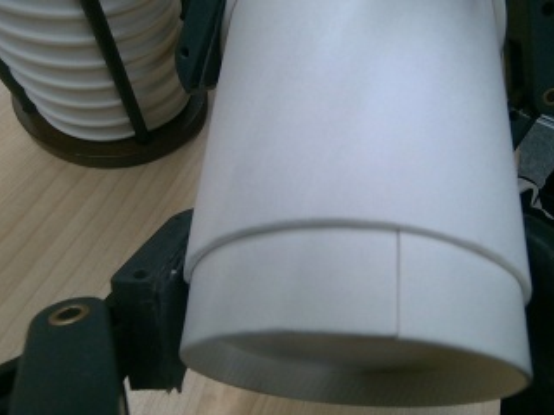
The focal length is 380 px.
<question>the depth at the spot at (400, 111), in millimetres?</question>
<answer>Approximately 65 mm.</answer>
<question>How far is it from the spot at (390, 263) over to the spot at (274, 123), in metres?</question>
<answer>Best guess: 0.033 m.</answer>
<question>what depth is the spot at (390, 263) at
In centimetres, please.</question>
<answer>5.9 cm from the camera.</answer>
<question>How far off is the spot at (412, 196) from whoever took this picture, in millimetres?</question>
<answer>It's roughly 61 mm from the lens.</answer>
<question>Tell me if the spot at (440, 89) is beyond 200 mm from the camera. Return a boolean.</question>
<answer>false</answer>
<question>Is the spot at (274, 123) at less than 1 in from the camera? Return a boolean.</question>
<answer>false</answer>
